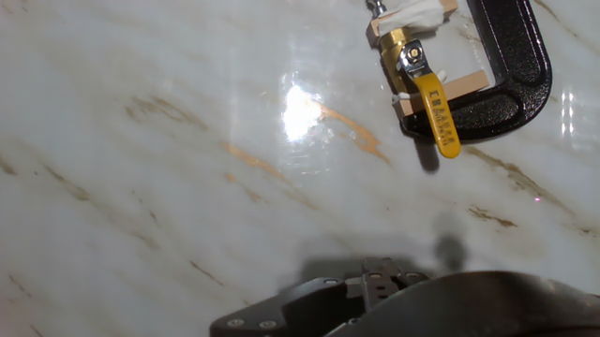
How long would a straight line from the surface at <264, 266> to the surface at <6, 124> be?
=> 26.6 cm
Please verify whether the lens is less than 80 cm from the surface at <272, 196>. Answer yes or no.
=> yes
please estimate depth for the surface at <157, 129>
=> 38.5 cm
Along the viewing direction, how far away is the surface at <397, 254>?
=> 38.3 cm
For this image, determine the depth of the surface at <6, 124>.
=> 38.2 cm
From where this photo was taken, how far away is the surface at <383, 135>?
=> 38.7 cm
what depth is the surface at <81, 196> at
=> 38.2 cm
